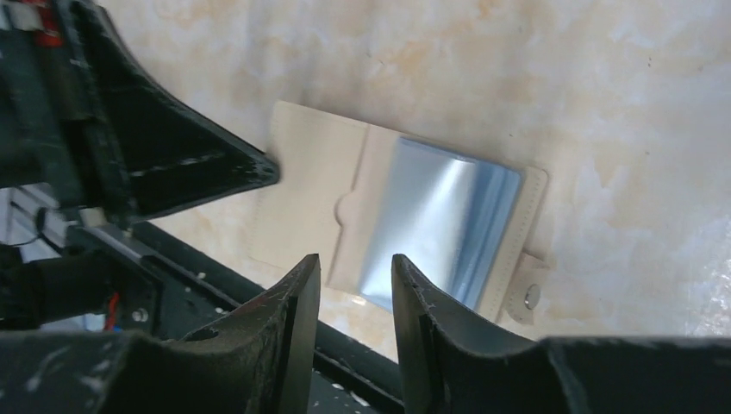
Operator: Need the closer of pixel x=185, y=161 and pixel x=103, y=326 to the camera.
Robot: Pixel x=185, y=161 sits closer.
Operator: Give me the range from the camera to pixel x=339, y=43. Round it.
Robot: The camera is 9 inches from pixel x=339, y=43.
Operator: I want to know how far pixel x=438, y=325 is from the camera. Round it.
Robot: Roughly 3 inches from the viewpoint.
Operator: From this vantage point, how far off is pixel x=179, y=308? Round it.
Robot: It's 13 inches away.
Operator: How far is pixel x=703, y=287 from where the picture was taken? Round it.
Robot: Its depth is about 6 inches.
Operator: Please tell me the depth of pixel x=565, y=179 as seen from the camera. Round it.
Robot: I'd say 7 inches.
